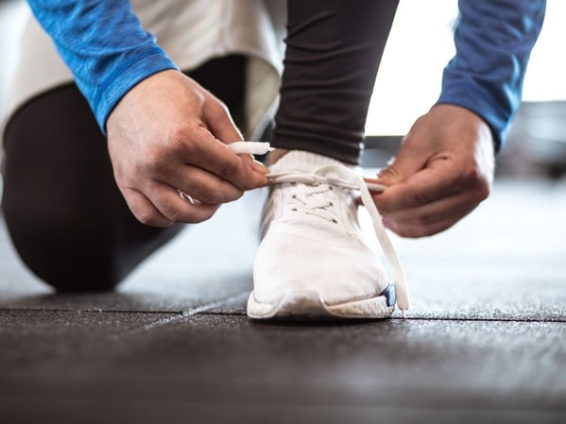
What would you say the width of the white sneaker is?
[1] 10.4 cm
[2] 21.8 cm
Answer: [1] 10.4 cm
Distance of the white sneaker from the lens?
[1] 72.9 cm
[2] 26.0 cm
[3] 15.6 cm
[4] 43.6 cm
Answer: [1] 72.9 cm
